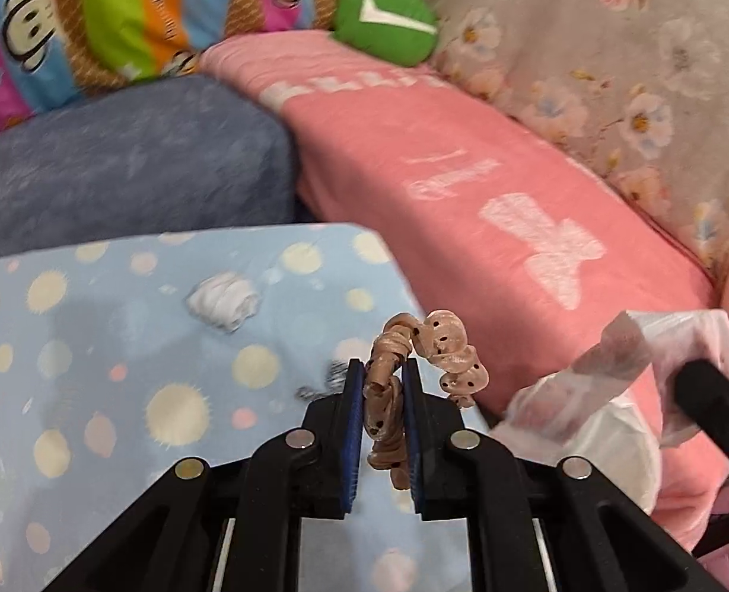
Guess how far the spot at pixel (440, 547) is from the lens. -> Around 27.4 centimetres
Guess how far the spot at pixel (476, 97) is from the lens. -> Around 102.3 centimetres
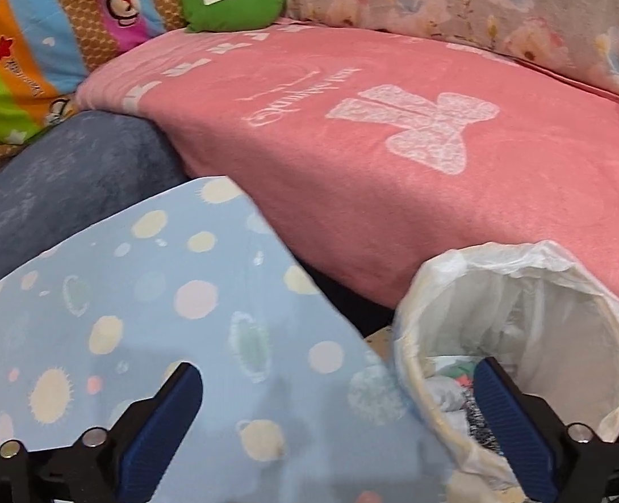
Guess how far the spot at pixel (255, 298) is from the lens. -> Around 33.0 centimetres
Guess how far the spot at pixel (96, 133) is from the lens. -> Around 66.1 centimetres
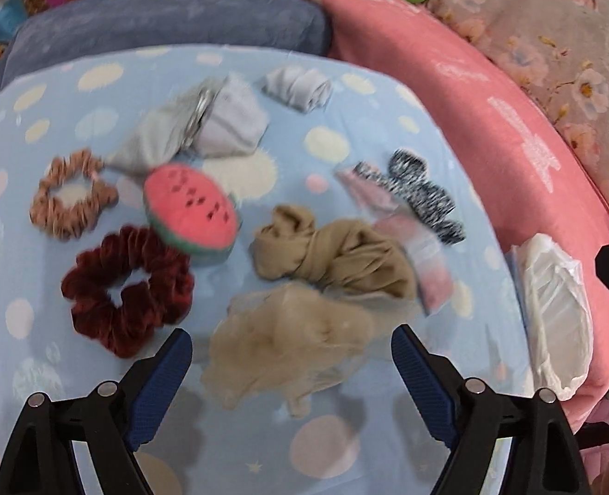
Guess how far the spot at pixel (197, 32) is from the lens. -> Around 37.5 centimetres
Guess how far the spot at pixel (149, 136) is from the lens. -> Around 16.9 centimetres
